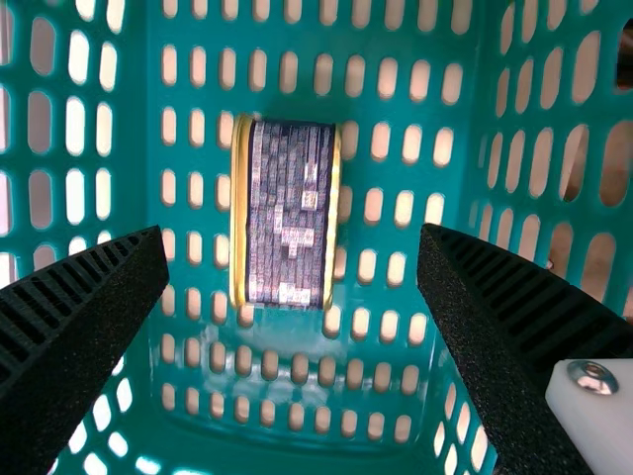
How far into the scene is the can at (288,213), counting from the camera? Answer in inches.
7.3 inches
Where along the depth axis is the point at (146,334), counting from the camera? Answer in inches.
10.3 inches
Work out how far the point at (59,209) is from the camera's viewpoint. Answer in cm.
18.7 centimeters
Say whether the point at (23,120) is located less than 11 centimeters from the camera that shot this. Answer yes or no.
no
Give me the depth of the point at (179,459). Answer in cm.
25.6 centimeters
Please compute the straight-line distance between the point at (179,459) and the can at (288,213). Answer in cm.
19.3 centimeters
